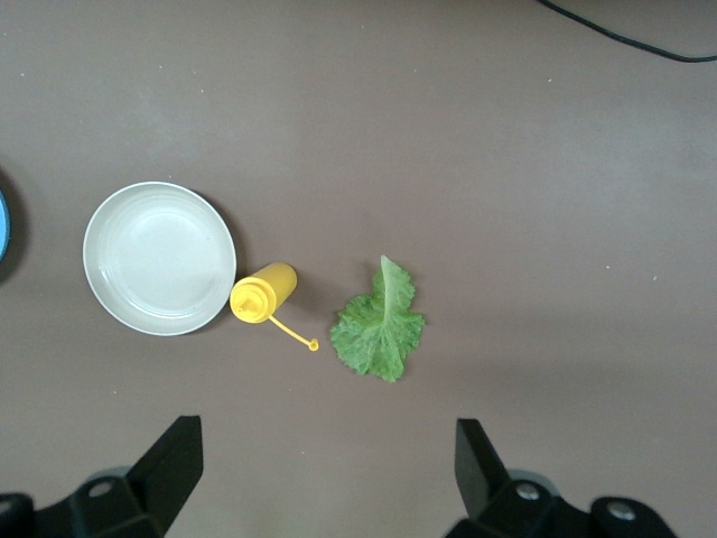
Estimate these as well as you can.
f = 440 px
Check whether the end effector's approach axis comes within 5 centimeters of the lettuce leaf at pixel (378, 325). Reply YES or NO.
NO
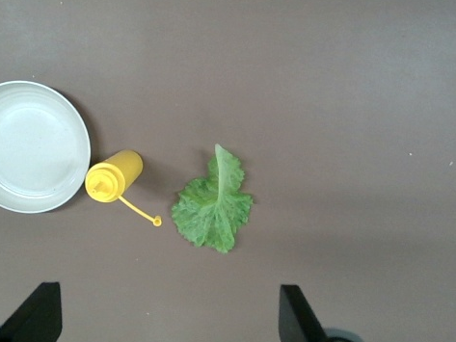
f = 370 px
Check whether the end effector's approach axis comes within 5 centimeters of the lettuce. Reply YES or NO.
NO
